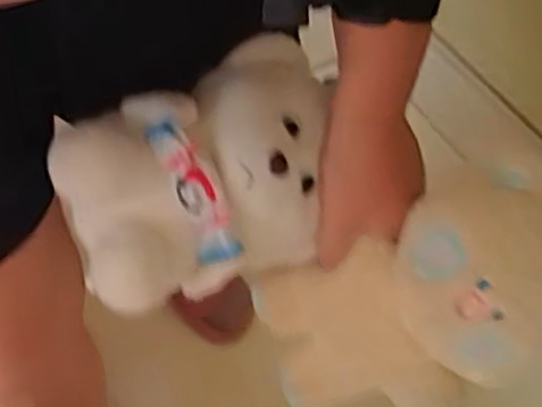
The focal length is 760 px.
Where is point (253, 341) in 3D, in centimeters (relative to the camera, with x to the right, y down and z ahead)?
(-2.5, 19.7, 108.7)

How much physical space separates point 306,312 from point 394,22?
0.719ft

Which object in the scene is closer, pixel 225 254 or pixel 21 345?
pixel 225 254

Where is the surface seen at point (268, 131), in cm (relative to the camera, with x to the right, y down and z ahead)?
(-0.2, -4.7, 48.7)

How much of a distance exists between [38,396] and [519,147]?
2.347 feet

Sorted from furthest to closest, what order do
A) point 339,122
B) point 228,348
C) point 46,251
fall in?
point 228,348 > point 46,251 > point 339,122

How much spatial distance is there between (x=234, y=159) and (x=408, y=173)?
5.03 inches

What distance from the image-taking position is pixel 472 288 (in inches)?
18.69

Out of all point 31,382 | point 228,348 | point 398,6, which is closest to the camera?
point 398,6

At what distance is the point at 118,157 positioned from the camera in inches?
18.16

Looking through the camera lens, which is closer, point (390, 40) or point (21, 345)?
point (390, 40)

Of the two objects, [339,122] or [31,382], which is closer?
[339,122]

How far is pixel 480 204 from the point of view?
48.9 centimetres

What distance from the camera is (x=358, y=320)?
533 mm

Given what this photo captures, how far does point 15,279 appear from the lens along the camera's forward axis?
582 millimetres

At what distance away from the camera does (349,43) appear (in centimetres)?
47.4

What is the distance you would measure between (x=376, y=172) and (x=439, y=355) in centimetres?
12.6

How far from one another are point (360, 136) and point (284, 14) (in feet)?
0.30

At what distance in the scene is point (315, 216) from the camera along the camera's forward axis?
1.703ft

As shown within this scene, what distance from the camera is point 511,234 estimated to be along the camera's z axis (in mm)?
479

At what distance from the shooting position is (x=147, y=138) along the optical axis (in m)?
0.47

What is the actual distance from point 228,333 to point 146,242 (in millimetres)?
629

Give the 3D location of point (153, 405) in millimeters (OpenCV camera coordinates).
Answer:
(-165, 283, 1059)
